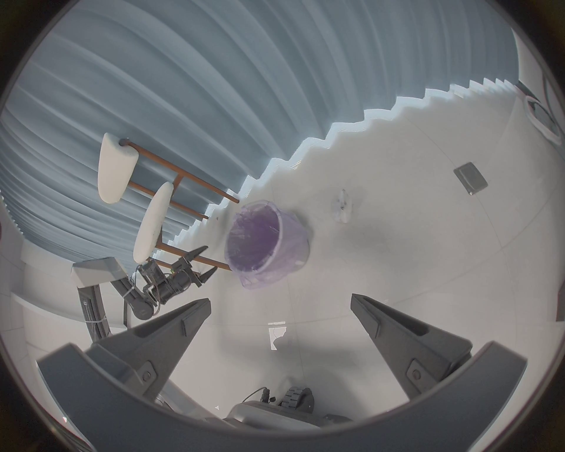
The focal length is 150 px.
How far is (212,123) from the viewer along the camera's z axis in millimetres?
545

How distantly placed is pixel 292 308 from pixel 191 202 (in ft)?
3.065

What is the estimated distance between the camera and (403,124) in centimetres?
51.3

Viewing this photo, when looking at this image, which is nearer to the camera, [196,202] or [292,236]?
[292,236]

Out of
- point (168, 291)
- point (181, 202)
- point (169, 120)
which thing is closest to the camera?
point (168, 291)

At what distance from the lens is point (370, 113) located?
0.625 metres

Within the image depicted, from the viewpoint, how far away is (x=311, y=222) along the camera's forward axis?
0.625 metres

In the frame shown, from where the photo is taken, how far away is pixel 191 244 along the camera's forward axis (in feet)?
3.654

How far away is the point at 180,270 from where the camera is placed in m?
0.389

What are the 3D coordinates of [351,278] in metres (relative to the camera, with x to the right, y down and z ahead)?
(0.232, 0.172, 0.470)

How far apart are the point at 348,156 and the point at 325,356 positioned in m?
0.811

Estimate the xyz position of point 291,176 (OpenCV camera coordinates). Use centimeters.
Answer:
(5.1, -26.8, 77.9)

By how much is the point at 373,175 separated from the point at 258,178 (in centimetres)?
60.3

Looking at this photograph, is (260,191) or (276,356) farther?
(260,191)

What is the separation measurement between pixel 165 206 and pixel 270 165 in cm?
61.1

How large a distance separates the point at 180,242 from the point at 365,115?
5.525 ft

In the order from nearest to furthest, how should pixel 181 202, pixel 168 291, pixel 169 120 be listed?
pixel 168 291 < pixel 169 120 < pixel 181 202

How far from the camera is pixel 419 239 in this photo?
38.5cm

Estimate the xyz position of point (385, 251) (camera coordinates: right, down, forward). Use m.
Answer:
(0.338, 0.079, 0.438)

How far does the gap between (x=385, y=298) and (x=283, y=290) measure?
37.4 cm

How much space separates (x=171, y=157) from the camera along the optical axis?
0.603 m

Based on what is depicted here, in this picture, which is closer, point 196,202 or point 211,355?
point 211,355

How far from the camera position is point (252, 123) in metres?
0.597
